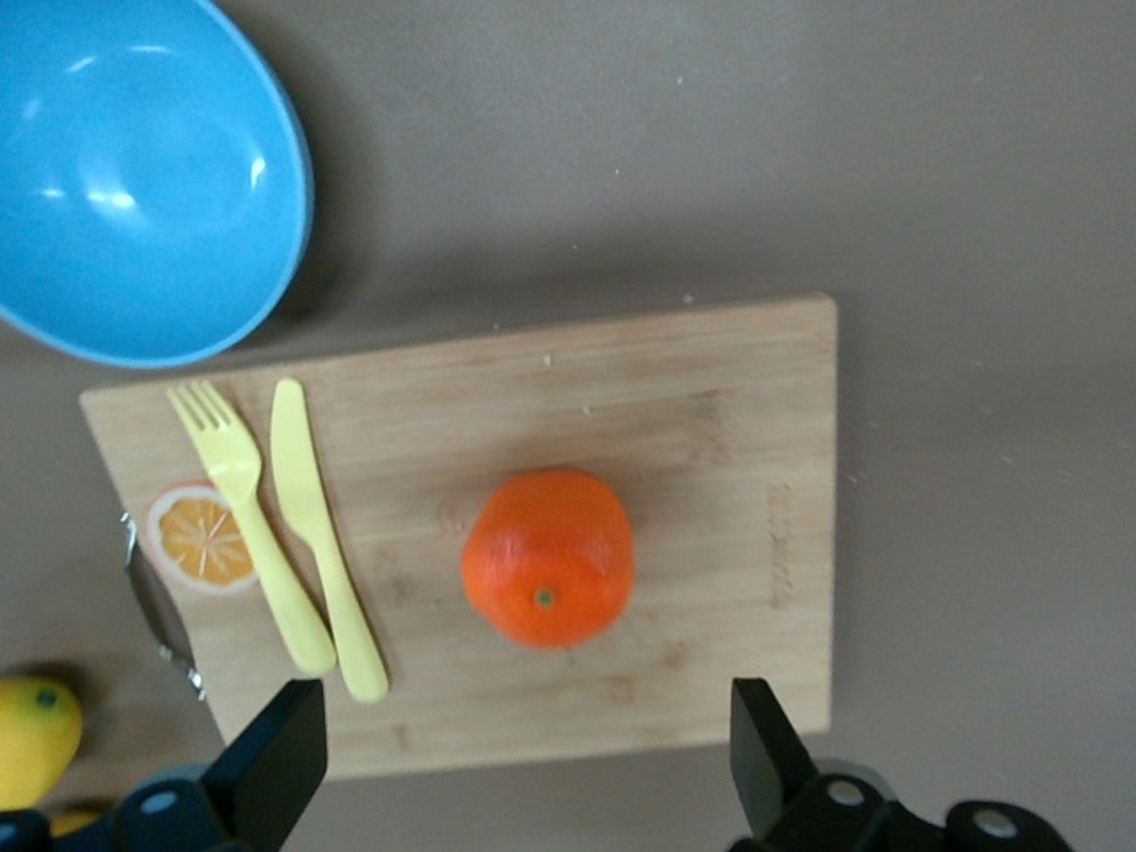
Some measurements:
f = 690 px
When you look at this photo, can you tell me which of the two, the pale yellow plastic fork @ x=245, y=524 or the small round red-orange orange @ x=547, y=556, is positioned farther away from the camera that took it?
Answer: The pale yellow plastic fork
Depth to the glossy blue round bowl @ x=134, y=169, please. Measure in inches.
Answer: Approx. 10 inches
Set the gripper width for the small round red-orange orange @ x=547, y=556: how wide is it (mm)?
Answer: Approx. 72 millimeters
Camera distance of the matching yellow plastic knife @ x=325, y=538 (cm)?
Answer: Approx. 32 centimeters
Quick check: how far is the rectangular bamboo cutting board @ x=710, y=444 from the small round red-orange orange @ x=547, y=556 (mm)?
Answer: Approx. 94 millimeters
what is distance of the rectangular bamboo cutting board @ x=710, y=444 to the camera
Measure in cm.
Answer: Approx. 31 centimeters
